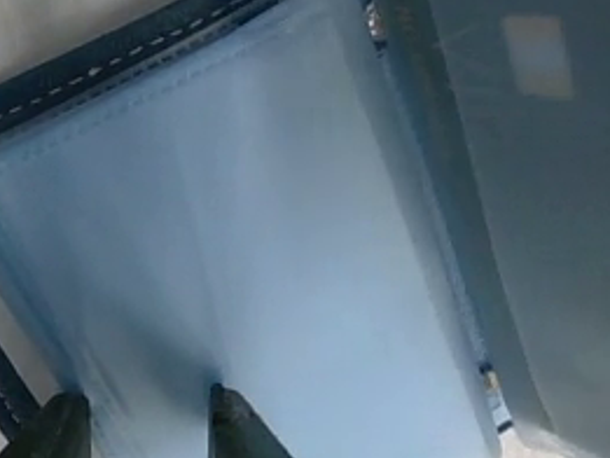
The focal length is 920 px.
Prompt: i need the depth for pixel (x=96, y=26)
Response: 0.125 metres.

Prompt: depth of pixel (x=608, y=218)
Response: 0.127 metres.

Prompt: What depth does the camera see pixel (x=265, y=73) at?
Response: 0.127 metres.

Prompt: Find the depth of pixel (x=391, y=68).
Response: 0.136 metres.

